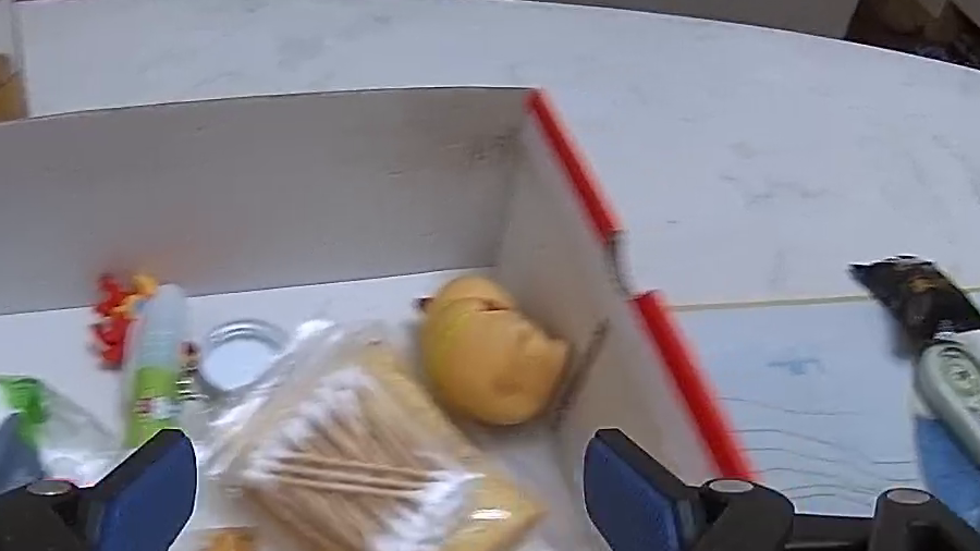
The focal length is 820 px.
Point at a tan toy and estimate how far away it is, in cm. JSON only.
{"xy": [493, 366], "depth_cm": 30.1}
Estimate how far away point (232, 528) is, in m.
0.28
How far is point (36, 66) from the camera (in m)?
0.50
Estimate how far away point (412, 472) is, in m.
0.27
